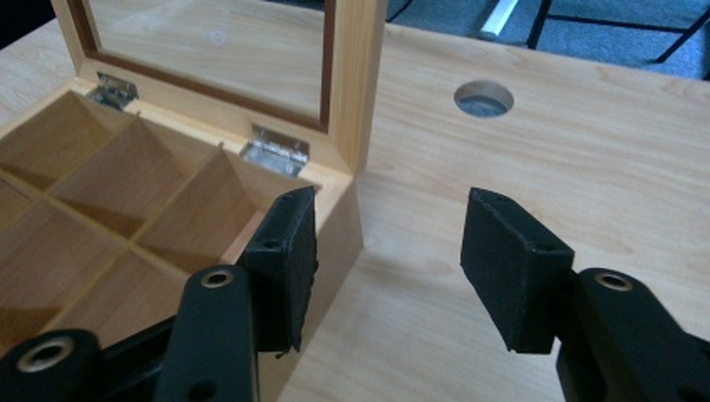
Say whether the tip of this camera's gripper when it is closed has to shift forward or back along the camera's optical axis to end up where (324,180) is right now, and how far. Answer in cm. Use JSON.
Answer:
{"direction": "forward", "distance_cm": 7.2}

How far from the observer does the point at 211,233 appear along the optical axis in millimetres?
221

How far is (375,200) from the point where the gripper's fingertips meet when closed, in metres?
0.151

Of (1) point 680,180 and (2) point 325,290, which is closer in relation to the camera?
(2) point 325,290

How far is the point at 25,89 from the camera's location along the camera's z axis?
0.383 metres

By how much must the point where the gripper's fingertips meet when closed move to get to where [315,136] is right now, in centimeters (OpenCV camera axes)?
(-2.8, -3.9, 7.2)

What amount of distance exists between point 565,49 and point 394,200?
4.424 ft

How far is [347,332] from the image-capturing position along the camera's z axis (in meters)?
0.212

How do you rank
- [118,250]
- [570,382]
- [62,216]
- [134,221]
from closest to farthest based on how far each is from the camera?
[570,382] → [118,250] → [62,216] → [134,221]

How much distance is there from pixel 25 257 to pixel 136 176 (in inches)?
2.81

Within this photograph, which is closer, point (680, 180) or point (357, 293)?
point (357, 293)

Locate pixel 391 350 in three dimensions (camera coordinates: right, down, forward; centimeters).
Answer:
(2.1, 8.4, 20.3)

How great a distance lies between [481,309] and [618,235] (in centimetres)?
10.5

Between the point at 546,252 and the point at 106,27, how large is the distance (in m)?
0.288

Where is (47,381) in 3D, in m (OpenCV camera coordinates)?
(-0.042, 0.025, 0.050)

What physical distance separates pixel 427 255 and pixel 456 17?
149.4 cm

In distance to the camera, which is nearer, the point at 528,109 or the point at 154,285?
the point at 154,285

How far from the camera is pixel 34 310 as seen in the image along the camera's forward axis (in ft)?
0.682

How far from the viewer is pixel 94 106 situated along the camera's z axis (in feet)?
0.818

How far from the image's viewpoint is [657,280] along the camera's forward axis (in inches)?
8.36

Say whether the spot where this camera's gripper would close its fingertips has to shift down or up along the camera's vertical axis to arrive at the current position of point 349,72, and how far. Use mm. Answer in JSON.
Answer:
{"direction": "up", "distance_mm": 63}

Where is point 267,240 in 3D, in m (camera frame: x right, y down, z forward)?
(-0.018, 0.008, 0.076)

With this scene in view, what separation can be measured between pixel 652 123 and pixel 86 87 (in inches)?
16.51

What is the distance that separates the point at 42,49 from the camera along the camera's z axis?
42.9 cm

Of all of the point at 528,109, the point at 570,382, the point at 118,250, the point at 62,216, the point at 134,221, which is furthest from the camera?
the point at 528,109

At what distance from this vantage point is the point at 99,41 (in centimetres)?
24.0

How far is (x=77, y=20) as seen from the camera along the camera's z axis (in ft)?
0.759
